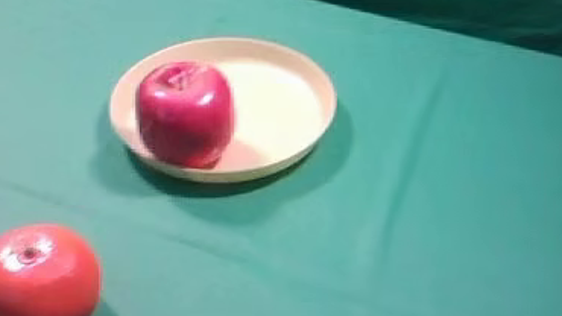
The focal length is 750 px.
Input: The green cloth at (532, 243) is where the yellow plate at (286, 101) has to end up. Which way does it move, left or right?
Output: Right
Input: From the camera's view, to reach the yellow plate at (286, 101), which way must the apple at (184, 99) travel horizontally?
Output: Right
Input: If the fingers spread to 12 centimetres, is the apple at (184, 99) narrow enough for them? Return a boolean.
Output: True
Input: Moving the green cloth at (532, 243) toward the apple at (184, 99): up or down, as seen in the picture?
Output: Up
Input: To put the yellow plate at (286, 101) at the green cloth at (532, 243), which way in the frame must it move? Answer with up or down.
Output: Down
